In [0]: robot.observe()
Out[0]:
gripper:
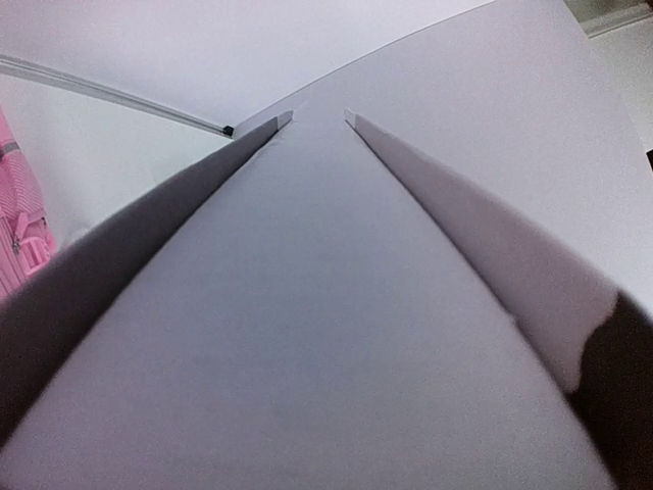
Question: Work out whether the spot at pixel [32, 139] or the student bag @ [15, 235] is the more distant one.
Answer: the spot at pixel [32, 139]

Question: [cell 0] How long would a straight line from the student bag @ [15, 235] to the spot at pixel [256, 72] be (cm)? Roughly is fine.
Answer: about 59 cm

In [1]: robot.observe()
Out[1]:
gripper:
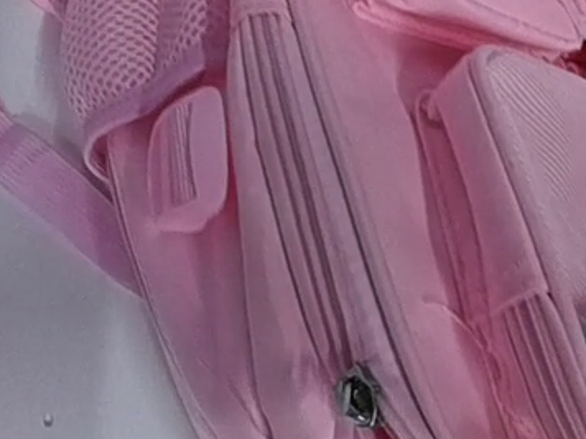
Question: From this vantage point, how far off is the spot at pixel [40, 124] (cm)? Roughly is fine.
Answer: about 22 cm

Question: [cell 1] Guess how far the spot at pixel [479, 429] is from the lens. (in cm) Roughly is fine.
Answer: about 11 cm

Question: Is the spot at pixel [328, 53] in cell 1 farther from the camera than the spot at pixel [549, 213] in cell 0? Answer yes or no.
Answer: no

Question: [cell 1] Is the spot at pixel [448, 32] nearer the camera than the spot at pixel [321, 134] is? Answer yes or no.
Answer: no

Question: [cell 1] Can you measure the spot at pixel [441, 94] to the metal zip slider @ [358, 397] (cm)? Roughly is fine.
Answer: about 8 cm

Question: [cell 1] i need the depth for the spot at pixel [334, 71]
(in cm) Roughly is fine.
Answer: about 13 cm

